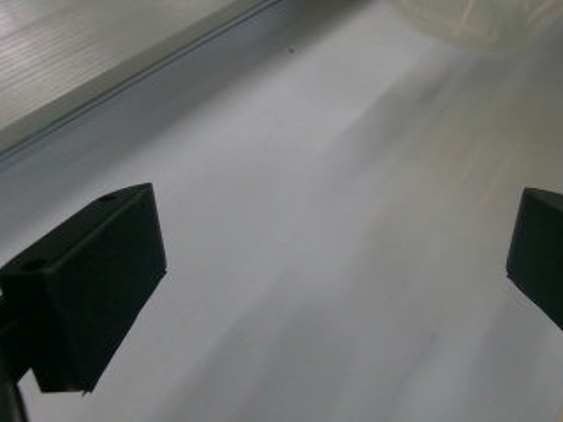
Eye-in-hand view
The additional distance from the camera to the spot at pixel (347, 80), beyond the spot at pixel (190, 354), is 7.9 centimeters.
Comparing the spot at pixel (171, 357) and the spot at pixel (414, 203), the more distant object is the spot at pixel (414, 203).
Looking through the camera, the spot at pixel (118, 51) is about 20.7 centimeters away.
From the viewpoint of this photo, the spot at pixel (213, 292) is 14.7 centimeters away.
